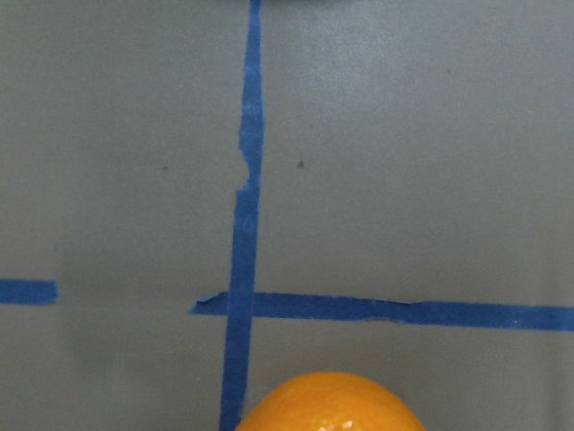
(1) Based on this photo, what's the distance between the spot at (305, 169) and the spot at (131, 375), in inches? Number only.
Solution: 4.2
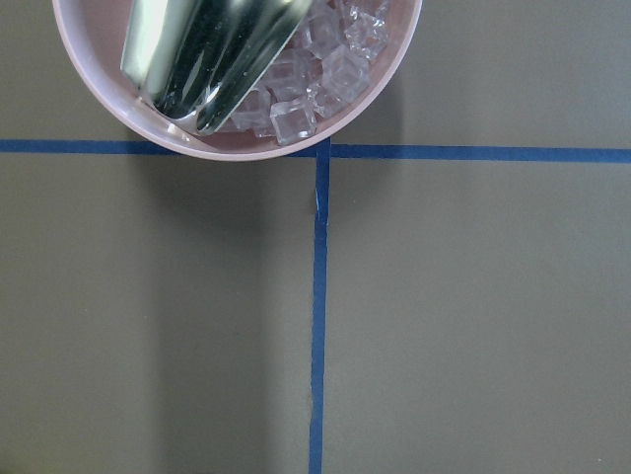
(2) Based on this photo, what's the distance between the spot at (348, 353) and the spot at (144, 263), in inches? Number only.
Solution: 6.7
